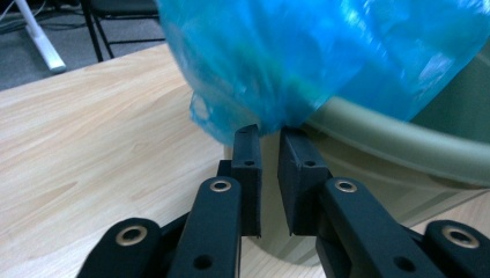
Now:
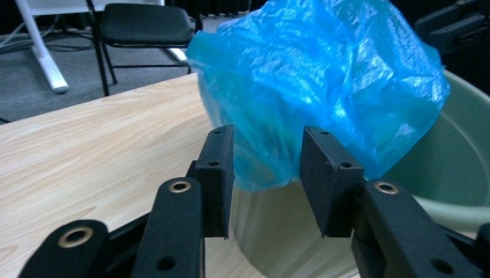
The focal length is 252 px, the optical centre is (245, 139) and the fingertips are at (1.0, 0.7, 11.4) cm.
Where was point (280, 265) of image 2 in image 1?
[277, 242]
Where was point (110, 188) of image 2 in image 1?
[93, 161]
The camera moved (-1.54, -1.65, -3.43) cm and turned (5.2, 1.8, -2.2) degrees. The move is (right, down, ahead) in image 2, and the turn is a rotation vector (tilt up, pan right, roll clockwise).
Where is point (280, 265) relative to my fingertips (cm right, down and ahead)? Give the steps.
Same point in image 1: (277, 242)
Lens distortion: small
Without the rotation = (277, 242) rotated by (-5.2, -1.8, 2.2) degrees = (266, 270)
Disparity in x = 266 - 280 = -14 px
Pixels from centre = 266 - 245 = 21 px
Depth = (focal length × move right - pixels from centre × move ahead) / disparity = (252 × (-1.54) - 21 × (-3.43)) / (-14) = (-388.08 - (-72.03)) / (-14) = -316.05 / (-14) = 22.6 cm
Right of the camera = (x - centre x) × depth / focal length = (280 - 245) × 22.6 / 252 = 3.1 cm
Down from the camera = (y - centre y) × depth / focal length = (265 - 139) × 22.6 / 252 = 11.3 cm
Offset = (right, down, depth) - fingertips = (3.1, 11.3, 22.6) - (1.0, 0.7, 11.4) = (2.1, 10.6, 11.2) cm
Is that point where the fingertips would close? no
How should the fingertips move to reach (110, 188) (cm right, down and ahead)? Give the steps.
Same point in image 1: (93, 161)
Lens distortion: small
Without the rotation = (93, 161) rotated by (-5.2, -1.8, 2.2) degrees = (79, 179)
Disparity in x = 79 - 110 = -31 px
Pixels from centre = 79 - 245 = -166 px
Depth = (focal length × move right - pixels from centre × move ahead) / disparity = (252 × (-1.54) - (-166) × (-3.43)) / (-31) = (-388.08 - 569.38) / (-31) = -957.46 / (-31) = 30.9 cm
Right of the camera ≈ -16.7 cm
Down from the camera ≈ 6.1 cm
Offset = (right, down, depth) - fingertips = (-16.7, 6.1, 30.9) - (1.0, 0.7, 11.4) = (-17.7, 5.4, 19.5) cm
Is that point where the fingertips would close? no
